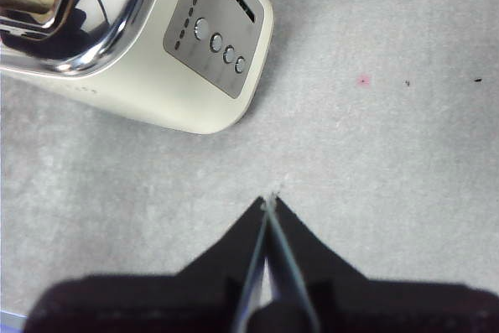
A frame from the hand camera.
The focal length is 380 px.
Q: The button — left of the gripper or not?
A: Yes B: No
A: A
Q: up or down in the cam view to aim at the button
A: down B: up
A: B
